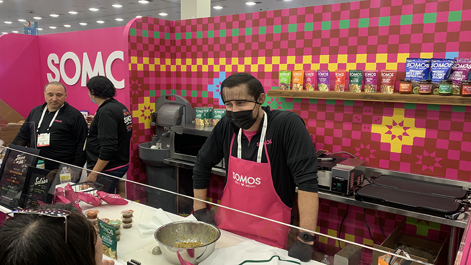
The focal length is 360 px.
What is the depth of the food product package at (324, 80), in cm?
348.2
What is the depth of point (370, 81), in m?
3.221
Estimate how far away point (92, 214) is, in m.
1.838
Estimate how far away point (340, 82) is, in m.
3.391
